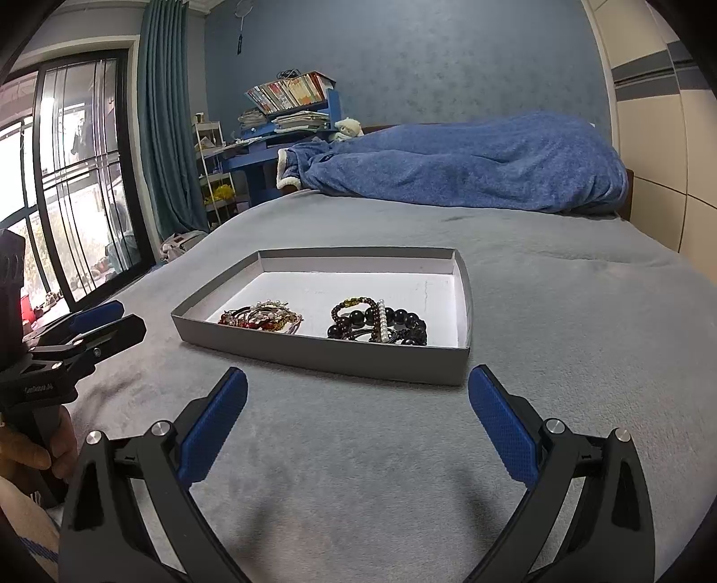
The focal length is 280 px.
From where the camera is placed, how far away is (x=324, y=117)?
1.330 metres

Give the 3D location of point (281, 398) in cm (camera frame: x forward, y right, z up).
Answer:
(19.3, -5.6, -7.9)

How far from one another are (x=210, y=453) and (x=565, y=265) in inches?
18.89

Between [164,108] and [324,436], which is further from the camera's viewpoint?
[164,108]

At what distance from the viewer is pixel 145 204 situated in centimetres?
152.4

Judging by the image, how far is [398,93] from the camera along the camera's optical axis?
1.416 metres

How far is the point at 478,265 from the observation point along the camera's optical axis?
372 mm

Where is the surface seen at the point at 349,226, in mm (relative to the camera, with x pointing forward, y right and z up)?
(630, -15, 159)

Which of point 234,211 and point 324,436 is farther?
point 234,211

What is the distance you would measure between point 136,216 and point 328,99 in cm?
164.3

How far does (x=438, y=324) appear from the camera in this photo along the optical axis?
0.252 meters

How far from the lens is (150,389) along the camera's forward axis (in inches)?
7.83

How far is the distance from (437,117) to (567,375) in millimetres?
1754

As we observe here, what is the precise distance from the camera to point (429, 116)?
1.432 m

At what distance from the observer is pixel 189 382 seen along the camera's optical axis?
0.210m

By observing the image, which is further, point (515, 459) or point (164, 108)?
point (164, 108)
